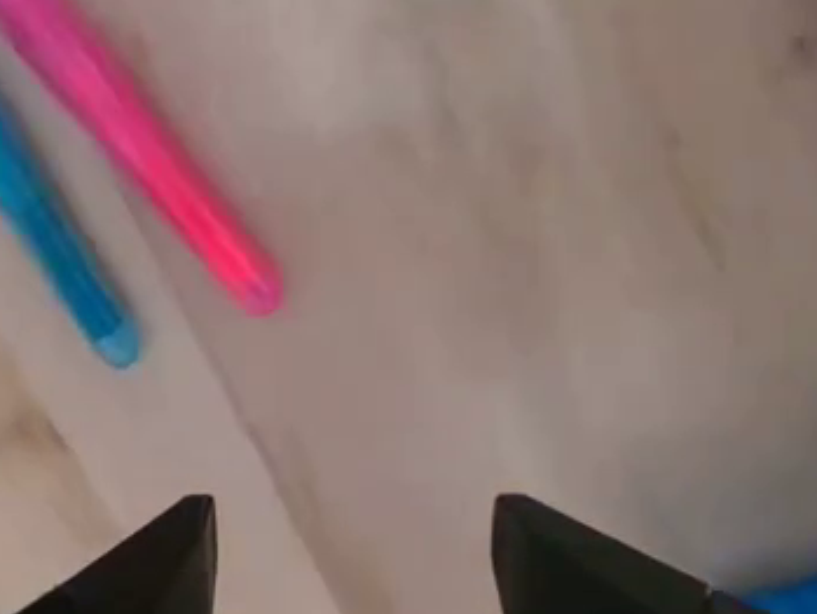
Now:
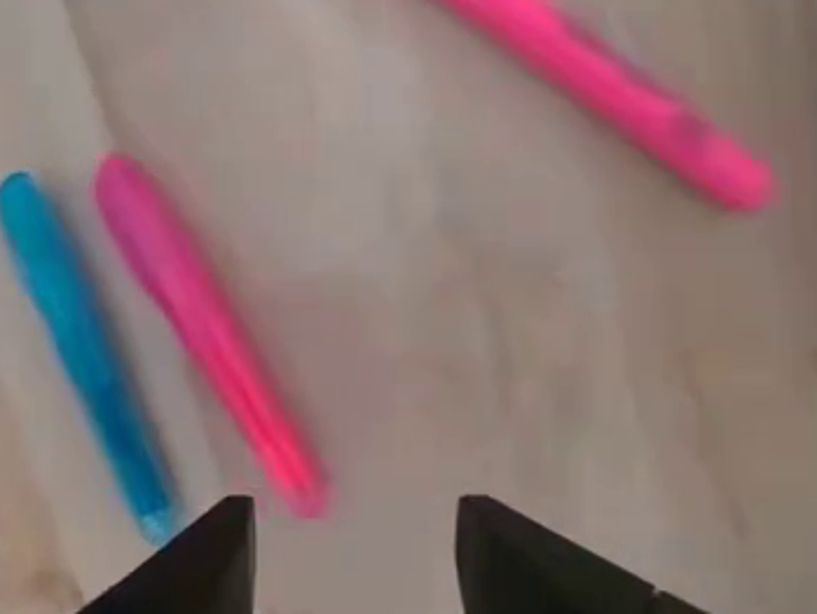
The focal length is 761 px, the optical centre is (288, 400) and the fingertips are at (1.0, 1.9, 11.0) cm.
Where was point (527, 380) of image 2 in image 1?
[479, 134]
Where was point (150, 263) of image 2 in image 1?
[49, 59]
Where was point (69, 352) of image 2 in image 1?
out of view
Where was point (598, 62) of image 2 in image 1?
out of view
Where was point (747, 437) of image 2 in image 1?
[720, 155]
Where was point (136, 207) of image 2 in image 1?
[23, 2]
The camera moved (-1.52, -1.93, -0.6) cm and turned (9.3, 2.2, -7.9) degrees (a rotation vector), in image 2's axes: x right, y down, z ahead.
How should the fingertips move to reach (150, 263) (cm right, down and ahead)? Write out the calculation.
Same point in image 1: (49, 59)
Lens distortion: small
With the camera's turn undone = (49, 59) rotated by (-9.3, -2.2, 7.9) degrees = (71, 166)
Parallax in y = 166 − 263 = -97 px
Pixels from centre = 166 − 400 = -234 px
Depth = (focal length × move down − pixels from centre × move ahead) ÷ parallax = (761 × (-1.93) − (-234) × (-0.6)) ÷ (-97) = (-1468.73 − 140.4) ÷ (-97) = -1609.13 ÷ (-97) = 16.6 cm
Right of the camera = (x − centre x) × depth ÷ focal length = (150 − 288) × 16.6 ÷ 761 = -3.0 cm
Down from the camera = (y − centre y) × depth ÷ focal length = (263 − 400) × 16.6 ÷ 761 = -3.0 cm
Offset = (right, down, depth) − fingertips = (-3.0, -3.0, 16.6) − (1.0, 1.9, 11.0) = (-4.0, -4.9, 5.6) cm
Between the fingers? no
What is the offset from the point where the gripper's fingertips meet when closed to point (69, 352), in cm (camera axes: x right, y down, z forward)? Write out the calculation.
Same point in image 1: out of view, so can't triangulate
Estimated depth ≈ 16.9 cm
Right of the camera = (x − centre x) × depth ÷ focal length = (69 − 288) × 16.9 ÷ 761 = -4.9 cm
Down from the camera = (y − centre y) × depth ÷ focal length = (352 − 400) × 16.9 ÷ 761 = -1.1 cm
Offset = (right, down, depth) − fingertips = (-4.9, -1.1, 16.9) − (1.0, 1.9, 11.0) = (-5.9, -3.0, 5.9) cm
Between the fingers? no
